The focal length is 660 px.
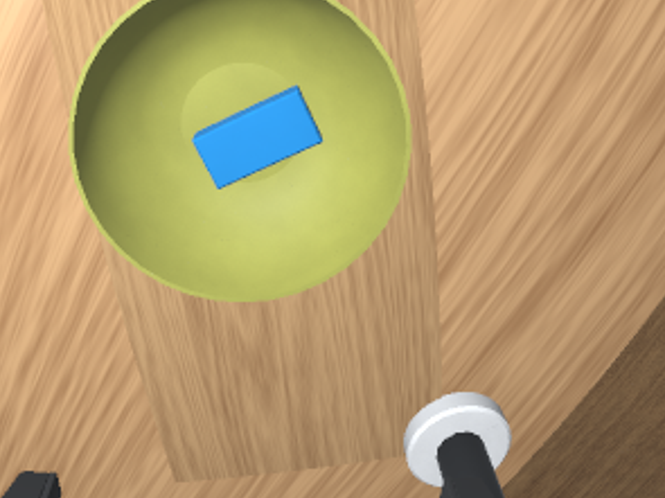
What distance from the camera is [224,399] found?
1.644 ft

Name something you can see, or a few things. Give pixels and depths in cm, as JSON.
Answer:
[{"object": "block", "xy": [258, 138], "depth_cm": 39.1}, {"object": "bowl", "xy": [210, 77], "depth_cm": 39.9}]

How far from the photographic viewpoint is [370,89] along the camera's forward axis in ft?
1.247

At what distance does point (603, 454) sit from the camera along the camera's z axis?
5.229ft

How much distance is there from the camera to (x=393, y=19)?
397mm

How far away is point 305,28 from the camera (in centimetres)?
37.2
